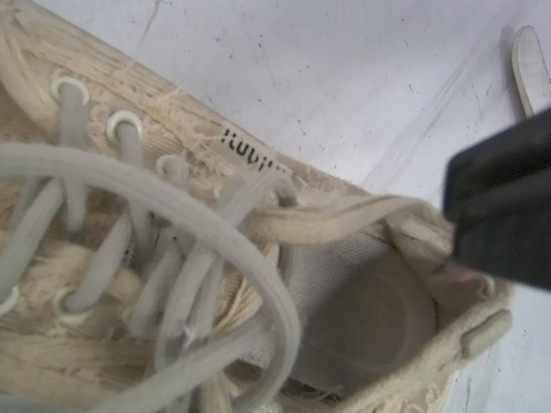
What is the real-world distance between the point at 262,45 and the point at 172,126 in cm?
10.8

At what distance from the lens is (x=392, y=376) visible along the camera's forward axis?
0.315 feet

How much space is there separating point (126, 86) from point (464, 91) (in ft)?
0.913

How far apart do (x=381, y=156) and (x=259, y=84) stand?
88 mm

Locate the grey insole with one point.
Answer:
(367, 314)

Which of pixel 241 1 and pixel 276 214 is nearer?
pixel 276 214

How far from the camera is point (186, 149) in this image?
9.1 cm

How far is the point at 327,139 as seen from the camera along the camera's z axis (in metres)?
0.197

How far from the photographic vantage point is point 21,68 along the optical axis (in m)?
0.070

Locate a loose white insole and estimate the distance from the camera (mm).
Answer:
(530, 69), 357 mm

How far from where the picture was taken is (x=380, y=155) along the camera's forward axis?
0.725ft

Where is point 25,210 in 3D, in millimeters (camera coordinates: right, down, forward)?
(-50, 1, 63)

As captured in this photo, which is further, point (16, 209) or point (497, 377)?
point (497, 377)

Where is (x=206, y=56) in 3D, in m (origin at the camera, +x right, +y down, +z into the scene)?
(-0.032, -0.063, 0.159)

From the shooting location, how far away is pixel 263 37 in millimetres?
183

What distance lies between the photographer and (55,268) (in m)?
0.065

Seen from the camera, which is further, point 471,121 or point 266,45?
point 471,121

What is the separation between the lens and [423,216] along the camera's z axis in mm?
107

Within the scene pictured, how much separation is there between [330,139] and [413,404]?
0.128 m
